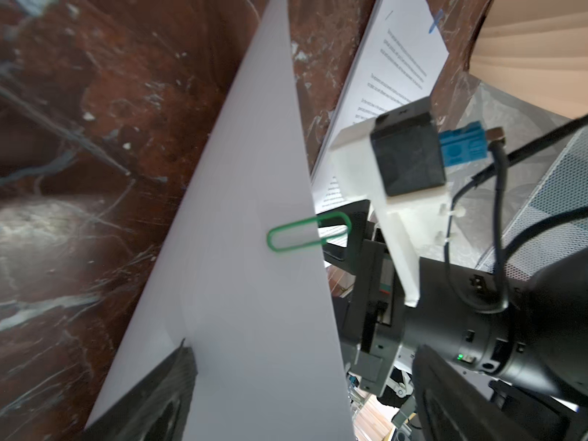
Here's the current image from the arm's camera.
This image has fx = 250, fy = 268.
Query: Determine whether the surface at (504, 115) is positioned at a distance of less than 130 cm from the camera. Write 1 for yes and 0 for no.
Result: 1
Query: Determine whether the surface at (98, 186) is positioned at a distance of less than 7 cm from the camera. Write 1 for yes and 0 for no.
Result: 0
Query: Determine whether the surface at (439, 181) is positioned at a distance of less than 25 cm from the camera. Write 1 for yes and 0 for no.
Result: 1
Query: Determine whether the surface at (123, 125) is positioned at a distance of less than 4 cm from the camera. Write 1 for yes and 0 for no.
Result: 0
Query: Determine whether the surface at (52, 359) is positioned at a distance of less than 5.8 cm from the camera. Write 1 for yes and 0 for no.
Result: 0
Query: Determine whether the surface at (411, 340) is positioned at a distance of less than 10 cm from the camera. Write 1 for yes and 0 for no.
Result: 0
